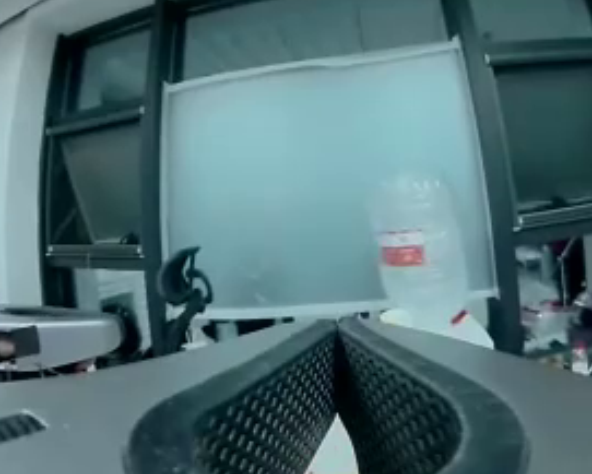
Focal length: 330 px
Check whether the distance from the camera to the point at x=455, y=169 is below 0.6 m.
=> no
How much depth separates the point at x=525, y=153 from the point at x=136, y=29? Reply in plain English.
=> About 0.46 m.
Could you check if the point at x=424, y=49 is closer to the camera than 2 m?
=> yes
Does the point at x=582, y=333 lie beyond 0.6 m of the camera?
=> yes
